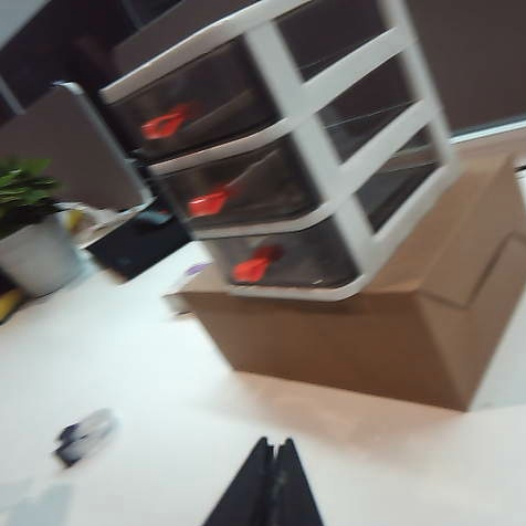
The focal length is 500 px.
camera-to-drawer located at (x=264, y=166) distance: 263 millimetres
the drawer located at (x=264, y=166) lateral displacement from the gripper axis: left 26 millimetres
